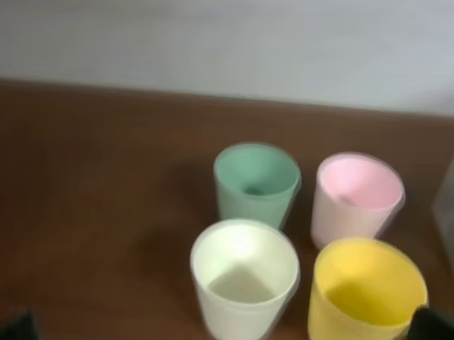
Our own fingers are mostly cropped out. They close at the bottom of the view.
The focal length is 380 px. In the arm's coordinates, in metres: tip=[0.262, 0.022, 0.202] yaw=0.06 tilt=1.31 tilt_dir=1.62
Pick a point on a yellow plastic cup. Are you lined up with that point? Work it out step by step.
Yellow plastic cup: pixel (368, 294)
Going straight down, the gripper lands: below the image
Offset right in the image ≈ 0.124 m
Offset up in the image ≈ 0.135 m
Image right, in the arm's axes = (cos(yaw), sin(yaw)) = (cos(0.06), sin(0.06)) = (0.998, 0.060)
Image up, in the arm's axes = (-sin(yaw), cos(yaw)) = (-0.060, 0.998)
Move = offset right * image right + offset up * image up = 0.124 * (0.998, 0.060) + 0.135 * (-0.060, 0.998) = (0.116, 0.142) m
Goal = tip + move = (0.262, 0.022) + (0.116, 0.142) = (0.378, 0.164) m
Distance to move = sqrt(0.116^2 + 0.142^2) = 0.183 m
Lined up (within 0.02 m)? 0.183 >= 0.02, so no
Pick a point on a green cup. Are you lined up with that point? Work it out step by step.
Green cup: pixel (256, 170)
Going straight down, the gripper lands: below the image
Offset right in the image ≈ 0.035 m
Offset up in the image ≈ 0.259 m
Image right, in the arm's axes = (cos(yaw), sin(yaw)) = (cos(0.06), sin(0.06)) = (0.998, 0.060)
Image up, in the arm's axes = (-sin(yaw), cos(yaw)) = (-0.060, 0.998)
Move = offset right * image right + offset up * image up = 0.035 * (0.998, 0.060) + 0.259 * (-0.060, 0.998) = (0.019, 0.261) m
Goal = tip + move = (0.262, 0.022) + (0.019, 0.261) = (0.281, 0.283) m
Distance to move = sqrt(0.019^2 + 0.261^2) = 0.262 m
Lined up (within 0.02 m)? 0.262 >= 0.02, so no
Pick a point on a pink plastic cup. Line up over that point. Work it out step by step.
Pink plastic cup: pixel (361, 187)
Going straight down, the gripper lands: below the image
Offset right in the image ≈ 0.139 m
Offset up in the image ≈ 0.242 m
Image right, in the arm's axes = (cos(yaw), sin(yaw)) = (cos(0.06), sin(0.06)) = (0.998, 0.060)
Image up, in the arm's axes = (-sin(yaw), cos(yaw)) = (-0.060, 0.998)
Move = offset right * image right + offset up * image up = 0.139 * (0.998, 0.060) + 0.242 * (-0.060, 0.998) = (0.124, 0.250) m
Goal = tip + move = (0.262, 0.022) + (0.124, 0.250) = (0.386, 0.272) m
Distance to move = sqrt(0.124^2 + 0.250^2) = 0.279 m
Already lined up (within 0.02 m)? 0.279 >= 0.02, so no
